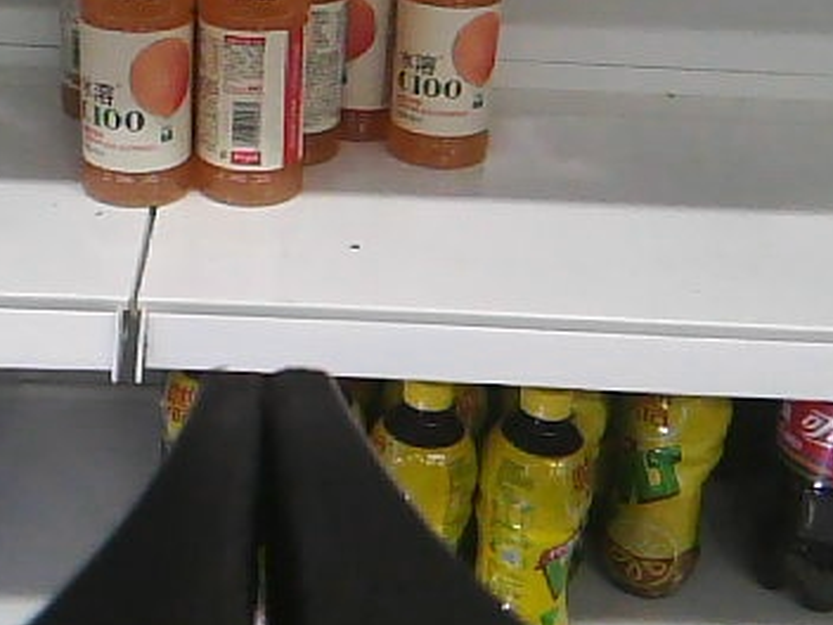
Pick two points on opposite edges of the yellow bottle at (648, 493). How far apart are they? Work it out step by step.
True size ≈ 5.8 cm
Opposite edges: (609, 489), (700, 499)
Apparent size = √((700 − 609)² + (499 − 489)²) = 92 px
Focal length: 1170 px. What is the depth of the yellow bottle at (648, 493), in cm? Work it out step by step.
Depth = focal length × true size / apparent size = 1170 × 5.8 / 92 = 73.8 cm
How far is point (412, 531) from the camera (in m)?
0.086
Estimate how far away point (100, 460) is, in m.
0.924
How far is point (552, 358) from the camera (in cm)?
57.4
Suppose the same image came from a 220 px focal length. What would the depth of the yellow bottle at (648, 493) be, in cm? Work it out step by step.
Depth = focal length × true size / apparent size = 220 × 5.8 / 92 = 13.9 cm
